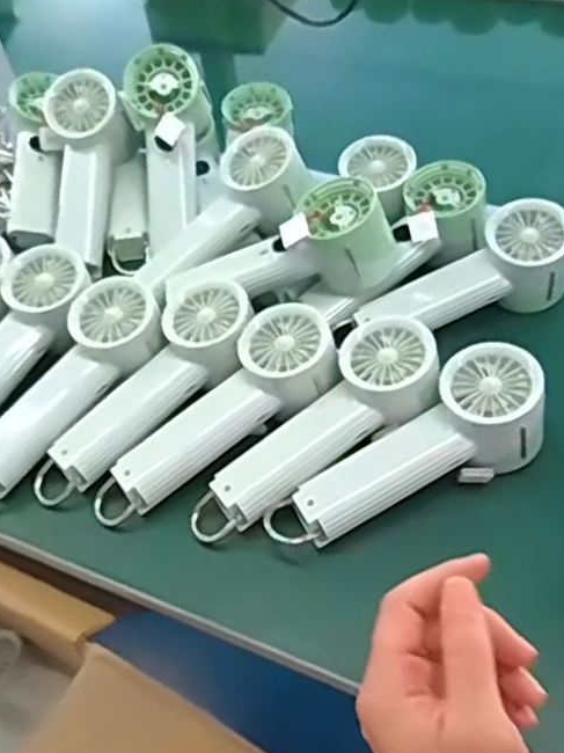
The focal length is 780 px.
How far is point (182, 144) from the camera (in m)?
0.645
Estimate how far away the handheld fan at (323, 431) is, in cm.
50.7
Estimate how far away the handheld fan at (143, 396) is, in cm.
54.3
